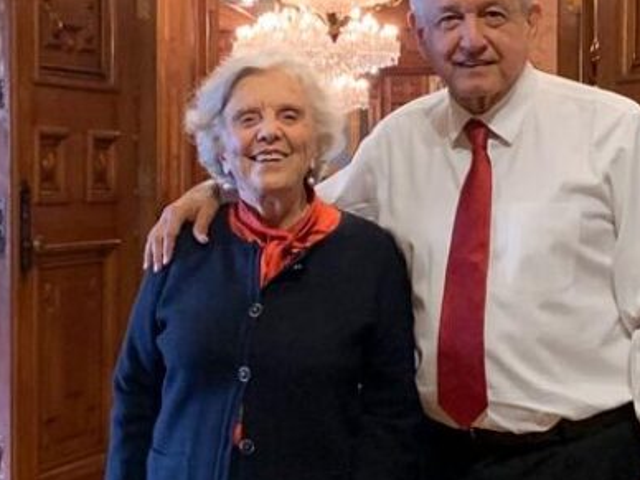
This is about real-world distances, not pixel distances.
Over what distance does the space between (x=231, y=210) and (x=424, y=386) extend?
40 centimetres

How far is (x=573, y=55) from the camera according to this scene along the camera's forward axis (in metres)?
3.67

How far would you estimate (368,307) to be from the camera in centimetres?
172

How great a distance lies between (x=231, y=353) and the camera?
1682 mm

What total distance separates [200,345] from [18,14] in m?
1.67

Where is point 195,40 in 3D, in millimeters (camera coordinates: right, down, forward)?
(-779, -1251, 7475)

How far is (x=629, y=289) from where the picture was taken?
1.75 m

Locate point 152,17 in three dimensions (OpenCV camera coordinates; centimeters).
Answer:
(-53, -70, 378)

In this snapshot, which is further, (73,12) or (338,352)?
(73,12)

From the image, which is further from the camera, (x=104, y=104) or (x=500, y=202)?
(x=104, y=104)

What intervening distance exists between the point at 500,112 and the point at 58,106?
1.78m

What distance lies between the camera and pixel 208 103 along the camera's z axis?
181 centimetres

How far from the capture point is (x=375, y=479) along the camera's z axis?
5.55 feet

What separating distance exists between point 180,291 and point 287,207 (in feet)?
0.65

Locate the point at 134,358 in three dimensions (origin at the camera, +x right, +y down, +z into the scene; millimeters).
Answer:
(-276, 177, 1806)

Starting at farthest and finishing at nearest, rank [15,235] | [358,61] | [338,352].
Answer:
[358,61] > [15,235] > [338,352]

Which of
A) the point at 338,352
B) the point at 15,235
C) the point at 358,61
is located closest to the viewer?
the point at 338,352

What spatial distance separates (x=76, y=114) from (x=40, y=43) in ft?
0.83

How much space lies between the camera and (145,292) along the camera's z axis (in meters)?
1.80

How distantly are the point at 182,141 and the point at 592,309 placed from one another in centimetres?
587

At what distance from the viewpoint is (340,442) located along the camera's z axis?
66.9 inches

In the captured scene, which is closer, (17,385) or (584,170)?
(584,170)

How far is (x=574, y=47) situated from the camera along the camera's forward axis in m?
3.66
